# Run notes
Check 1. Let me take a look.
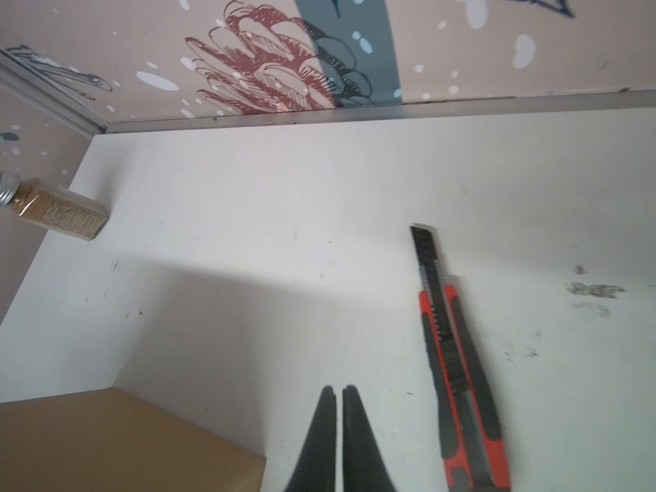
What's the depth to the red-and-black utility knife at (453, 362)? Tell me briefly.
Its depth is about 19.8 cm.

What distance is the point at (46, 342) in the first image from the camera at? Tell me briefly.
I'd estimate 42.1 cm.

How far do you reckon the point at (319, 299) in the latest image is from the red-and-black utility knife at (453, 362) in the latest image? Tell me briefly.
About 12.5 cm apart.

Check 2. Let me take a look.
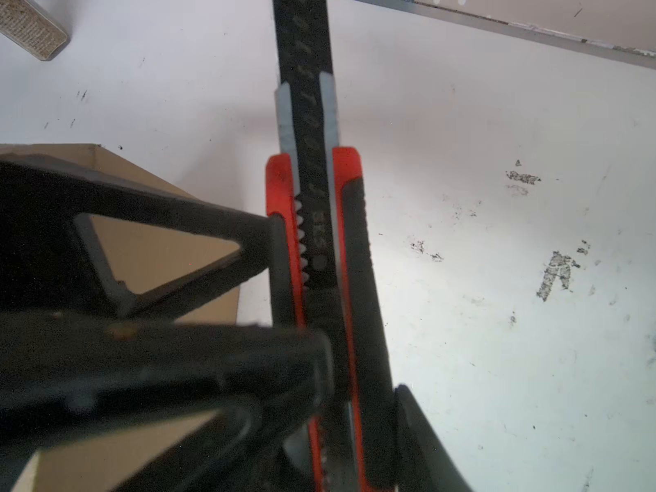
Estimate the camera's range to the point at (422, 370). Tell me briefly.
Estimated at 25.5 cm.

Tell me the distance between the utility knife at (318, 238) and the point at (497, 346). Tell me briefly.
About 24.4 cm.

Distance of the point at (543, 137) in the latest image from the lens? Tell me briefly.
Its depth is about 26.7 cm.

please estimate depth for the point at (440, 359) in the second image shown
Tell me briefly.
Approximately 25.4 cm.

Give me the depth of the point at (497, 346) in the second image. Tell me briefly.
24.7 cm from the camera.

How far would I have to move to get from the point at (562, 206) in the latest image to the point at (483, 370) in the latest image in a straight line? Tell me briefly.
Approximately 16.5 cm.

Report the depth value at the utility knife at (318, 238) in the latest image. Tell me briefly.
It's 8.3 cm away.

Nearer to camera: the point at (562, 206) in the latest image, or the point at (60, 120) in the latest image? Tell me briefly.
Closer: the point at (562, 206) in the latest image

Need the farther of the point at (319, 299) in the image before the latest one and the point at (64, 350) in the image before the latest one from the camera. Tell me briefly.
The point at (64, 350) in the image before the latest one is deeper.

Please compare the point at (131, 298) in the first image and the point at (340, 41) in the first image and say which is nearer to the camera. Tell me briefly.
Going with the point at (340, 41) in the first image.

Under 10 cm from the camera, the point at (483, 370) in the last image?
No.

